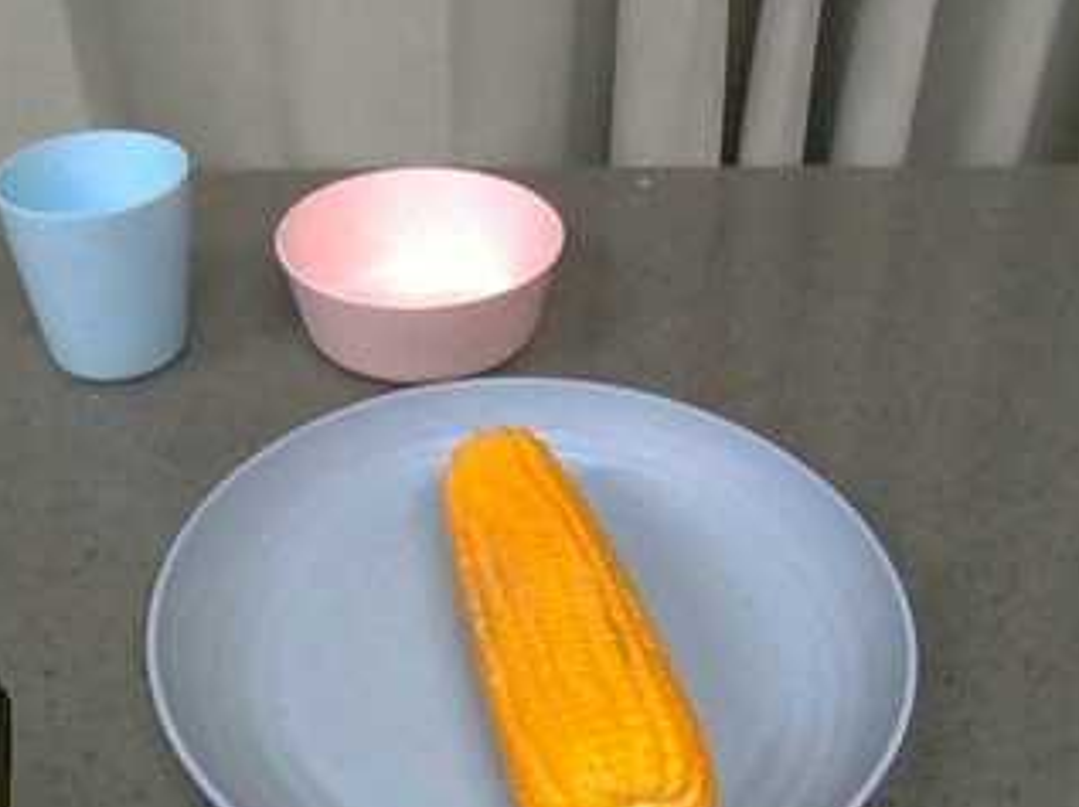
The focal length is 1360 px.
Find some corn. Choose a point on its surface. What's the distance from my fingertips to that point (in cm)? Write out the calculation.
Where the fingertips would meet: at (560, 691), depth ≈ 10.0 cm
Corn: at (600, 737), depth ≈ 33.2 cm
Ahead = object depth - fingertip depth = 33.2 - 10.0 = 23.2 cm
Right of the fingertips ≈ 2.8 cm
Down from the fingertips ≈ 6.3 cm
Total distance = √(ahead² + right² + down²) = √(23.2² + 2.8² + 6.3²) = 24.2 cm
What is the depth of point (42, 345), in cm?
56.5
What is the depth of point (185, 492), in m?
0.48
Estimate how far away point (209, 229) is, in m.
0.65
